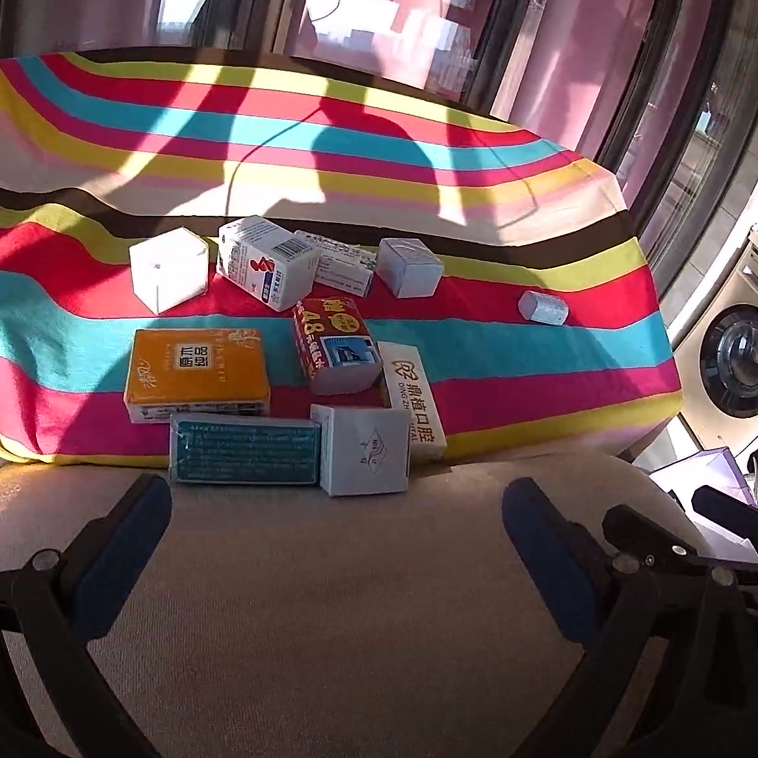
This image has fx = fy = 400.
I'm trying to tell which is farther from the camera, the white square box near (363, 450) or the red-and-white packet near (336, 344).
The red-and-white packet is the farther one.
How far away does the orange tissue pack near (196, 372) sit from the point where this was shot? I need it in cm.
Somewhere near 19.2 centimeters.
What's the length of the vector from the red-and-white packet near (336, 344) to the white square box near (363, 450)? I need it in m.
0.073 meters
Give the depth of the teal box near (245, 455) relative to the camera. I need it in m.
0.174 meters, roughly.
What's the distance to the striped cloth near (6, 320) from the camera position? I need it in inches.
I'd say 6.6 inches.
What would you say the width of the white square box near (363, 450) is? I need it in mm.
42 millimeters wide.
